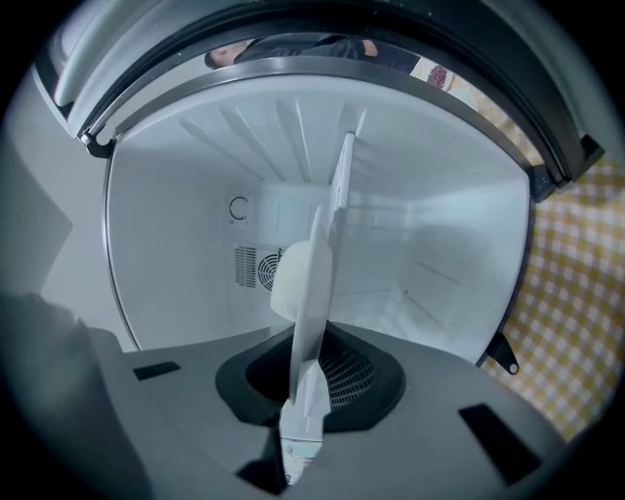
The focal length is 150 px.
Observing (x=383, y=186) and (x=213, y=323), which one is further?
(x=213, y=323)

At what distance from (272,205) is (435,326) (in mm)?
334

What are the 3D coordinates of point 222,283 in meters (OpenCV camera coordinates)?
(-0.200, 0.075, 0.292)

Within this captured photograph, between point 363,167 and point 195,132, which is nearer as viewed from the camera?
point 195,132

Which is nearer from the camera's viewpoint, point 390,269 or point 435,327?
point 435,327

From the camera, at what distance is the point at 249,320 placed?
313 mm

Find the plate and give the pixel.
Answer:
(287, 284)

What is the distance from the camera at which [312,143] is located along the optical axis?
111 millimetres

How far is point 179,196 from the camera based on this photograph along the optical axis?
0.17 metres

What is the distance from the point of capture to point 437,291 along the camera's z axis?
17.3 cm

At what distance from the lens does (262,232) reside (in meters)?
0.28

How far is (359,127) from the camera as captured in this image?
0.08m

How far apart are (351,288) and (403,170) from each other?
22.7cm

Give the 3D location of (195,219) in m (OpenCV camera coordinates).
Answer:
(-0.196, -0.051, 0.207)

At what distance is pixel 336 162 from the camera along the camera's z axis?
14.5 centimetres

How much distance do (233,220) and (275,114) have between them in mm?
240

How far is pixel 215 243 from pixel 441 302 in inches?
15.59

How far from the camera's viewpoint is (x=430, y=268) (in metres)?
0.19
